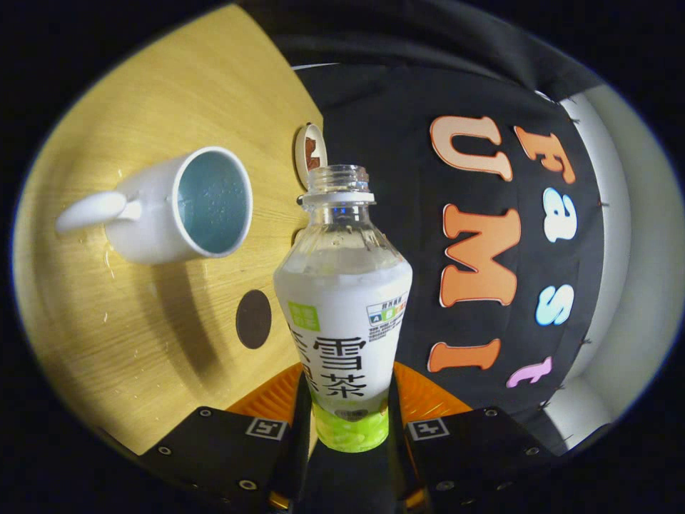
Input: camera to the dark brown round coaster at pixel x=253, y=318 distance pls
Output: I'd estimate 14.2 inches.
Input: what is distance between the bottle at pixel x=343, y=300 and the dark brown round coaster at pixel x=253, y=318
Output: They're about 13.3 inches apart.
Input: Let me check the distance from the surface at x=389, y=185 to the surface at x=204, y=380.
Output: My estimate is 30.0 inches.
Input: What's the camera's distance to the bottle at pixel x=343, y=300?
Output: It's 3.0 inches away.
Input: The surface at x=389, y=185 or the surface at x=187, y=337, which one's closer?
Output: The surface at x=187, y=337 is closer to the camera.
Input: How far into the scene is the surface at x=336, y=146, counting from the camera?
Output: Maybe 30.3 inches.
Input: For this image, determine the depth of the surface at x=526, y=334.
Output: About 26.7 inches from the camera.
